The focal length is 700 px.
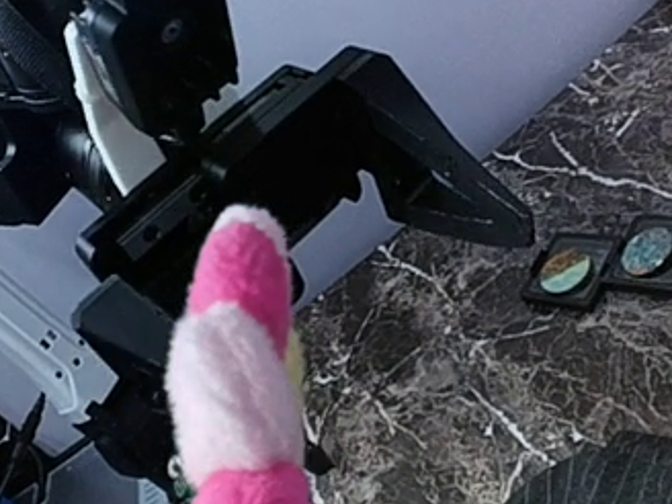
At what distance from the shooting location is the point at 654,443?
321mm

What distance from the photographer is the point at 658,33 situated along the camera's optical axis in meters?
0.692

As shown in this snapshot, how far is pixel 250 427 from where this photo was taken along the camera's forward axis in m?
0.068

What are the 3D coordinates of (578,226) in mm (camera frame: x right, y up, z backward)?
(210, 19, -585)

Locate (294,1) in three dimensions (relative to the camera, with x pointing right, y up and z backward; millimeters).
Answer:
(-39, 247, -662)

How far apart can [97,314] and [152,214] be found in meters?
0.044

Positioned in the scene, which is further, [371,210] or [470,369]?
[371,210]

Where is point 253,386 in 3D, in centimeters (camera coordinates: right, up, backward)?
(-0.8, -1.4, -7.0)

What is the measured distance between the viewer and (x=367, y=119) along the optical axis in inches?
9.18

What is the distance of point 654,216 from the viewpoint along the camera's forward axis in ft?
1.699

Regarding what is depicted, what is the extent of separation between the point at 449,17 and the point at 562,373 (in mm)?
400

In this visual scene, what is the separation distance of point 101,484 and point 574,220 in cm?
56.7

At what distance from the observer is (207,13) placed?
18.0cm

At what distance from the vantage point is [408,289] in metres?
0.675

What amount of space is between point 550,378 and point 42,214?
36.2cm

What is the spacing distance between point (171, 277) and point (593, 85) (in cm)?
61.7

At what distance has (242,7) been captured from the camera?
65.3 cm

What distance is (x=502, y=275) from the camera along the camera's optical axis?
0.605 metres

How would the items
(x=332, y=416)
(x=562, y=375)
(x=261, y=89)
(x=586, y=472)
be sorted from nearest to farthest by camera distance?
(x=261, y=89)
(x=586, y=472)
(x=562, y=375)
(x=332, y=416)

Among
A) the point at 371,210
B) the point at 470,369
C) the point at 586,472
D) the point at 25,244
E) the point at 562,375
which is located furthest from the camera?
the point at 371,210

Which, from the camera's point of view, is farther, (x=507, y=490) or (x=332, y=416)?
(x=332, y=416)

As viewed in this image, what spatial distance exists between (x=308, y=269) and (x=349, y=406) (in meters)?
0.207

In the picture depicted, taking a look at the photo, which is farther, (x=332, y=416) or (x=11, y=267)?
(x=11, y=267)
